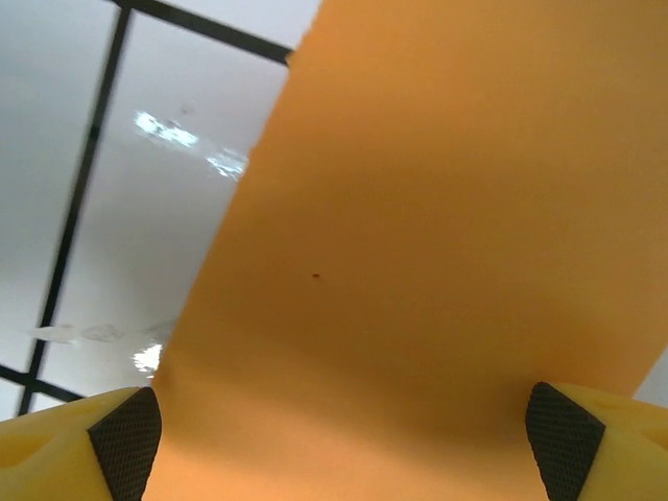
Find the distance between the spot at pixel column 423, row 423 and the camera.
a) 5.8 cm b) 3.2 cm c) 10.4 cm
c
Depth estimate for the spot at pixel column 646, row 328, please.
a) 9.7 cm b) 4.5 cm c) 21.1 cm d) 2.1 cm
a
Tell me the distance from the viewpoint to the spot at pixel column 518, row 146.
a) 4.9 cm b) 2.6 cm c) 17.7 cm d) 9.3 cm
d
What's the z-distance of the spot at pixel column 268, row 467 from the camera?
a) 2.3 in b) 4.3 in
b
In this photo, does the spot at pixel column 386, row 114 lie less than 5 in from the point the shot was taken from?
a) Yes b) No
a
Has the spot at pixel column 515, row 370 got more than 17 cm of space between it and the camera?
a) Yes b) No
b
